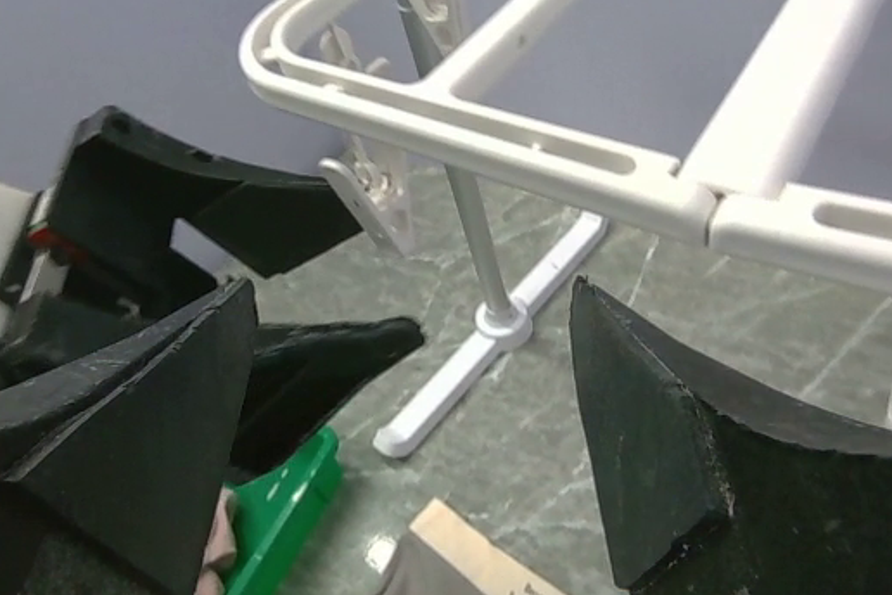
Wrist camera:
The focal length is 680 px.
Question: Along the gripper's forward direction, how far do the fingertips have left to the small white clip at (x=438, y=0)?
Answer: 21 centimetres.

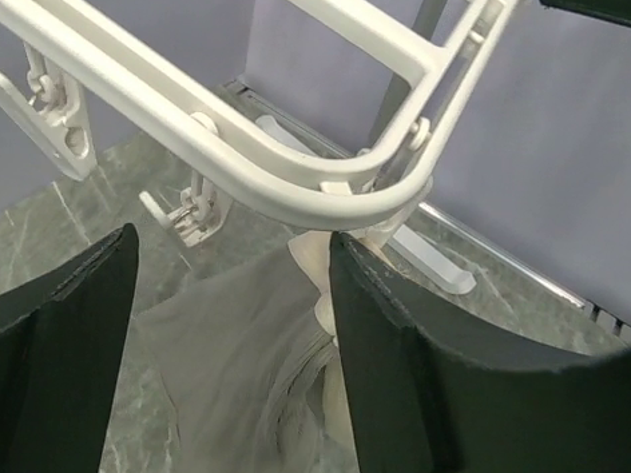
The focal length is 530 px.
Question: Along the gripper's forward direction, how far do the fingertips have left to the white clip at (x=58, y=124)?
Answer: 5 centimetres.

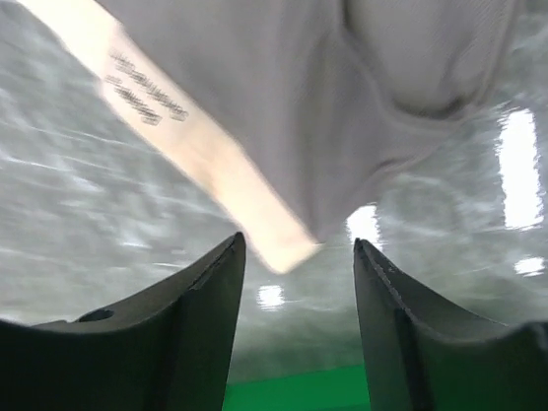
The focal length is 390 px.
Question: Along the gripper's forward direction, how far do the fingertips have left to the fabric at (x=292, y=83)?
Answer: 10 centimetres.

